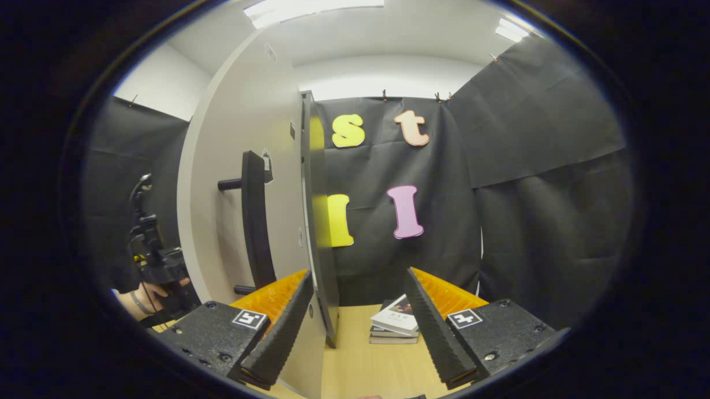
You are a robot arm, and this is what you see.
Check the photo: how much farther is pixel (343, 151) than pixel (352, 315) in m? Digits only.
0.27
Say the depth of pixel (453, 197). (Unit: m) Digits only.
0.84
Let me know the depth of pixel (388, 256). (Unit: m) Digits only.
0.88
between pixel (279, 289) and pixel (388, 63) which is further from camera
pixel (388, 63)
What distance is pixel (328, 179) from the camera at in m? Digits only.
0.96
